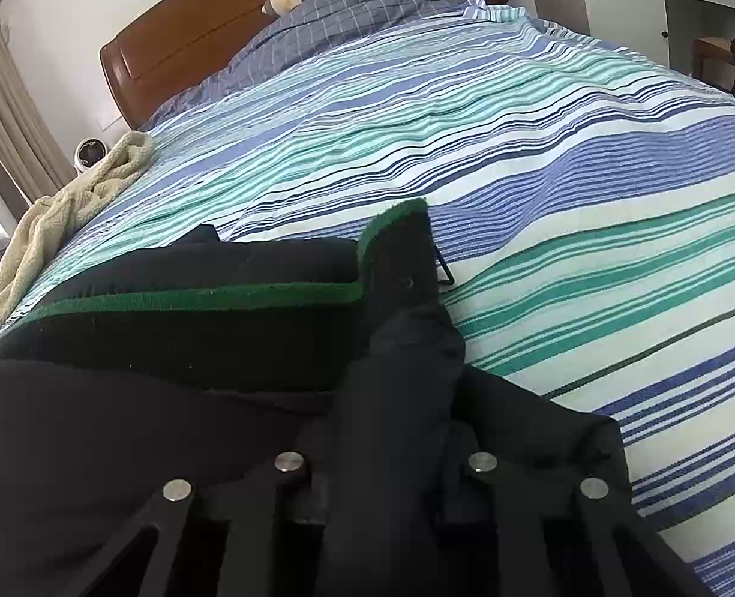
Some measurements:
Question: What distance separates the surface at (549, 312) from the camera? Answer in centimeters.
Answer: 12.3

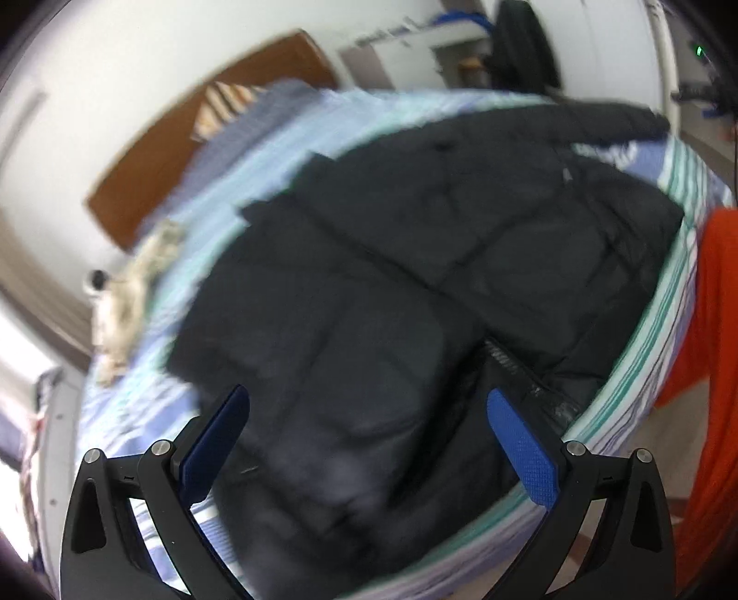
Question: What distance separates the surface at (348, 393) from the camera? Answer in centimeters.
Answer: 16.3

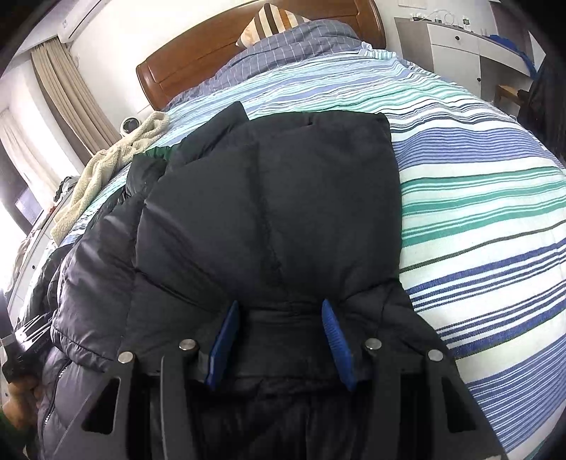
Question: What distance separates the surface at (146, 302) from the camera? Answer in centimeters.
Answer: 11.7

